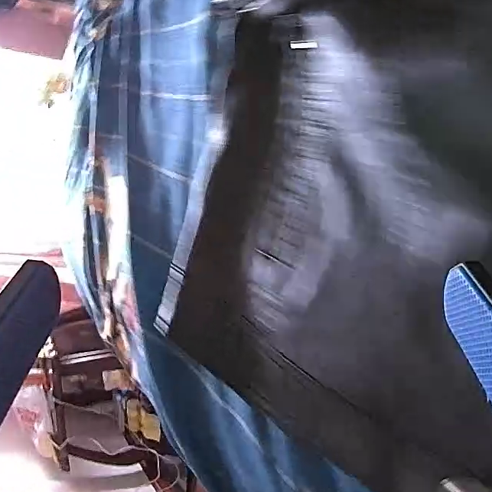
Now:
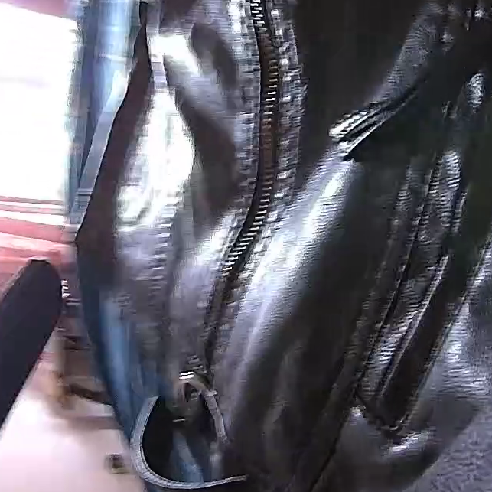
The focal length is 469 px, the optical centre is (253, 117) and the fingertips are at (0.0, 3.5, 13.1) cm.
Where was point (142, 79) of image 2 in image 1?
[263, 120]
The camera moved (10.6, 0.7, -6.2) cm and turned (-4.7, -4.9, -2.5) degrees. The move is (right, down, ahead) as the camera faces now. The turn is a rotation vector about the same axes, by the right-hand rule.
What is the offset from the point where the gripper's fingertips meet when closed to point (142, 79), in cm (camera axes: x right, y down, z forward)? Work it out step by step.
In image 1: (263, 120)
Lens distortion: small
Without the rotation = (263, 120) rotated by (4.7, 4.9, 2.5) degrees = (304, 83)
Shift in x = 304 − 142 = 162 px
Pixels from centre = 304 − 253 = 51 px
Depth = (focal length × move right − pixels from centre × move ahead) / shift = (469 × 10.6 − 51 × (-6.2)) / 162 = (4971.4 − (-316.2)) / 162 = 5287.6 / 162 = 32.6 cm
Right of the camera ≈ -7.9 cm
Down from the camera ≈ -2.7 cm
From the fingertips = (right, down, depth) − fingertips = (-7.9, -2.7, 32.6) − (0.0, 3.5, 13.1) = (-7.9, -6.2, 19.5) cm
Is that point where the fingertips would close? no
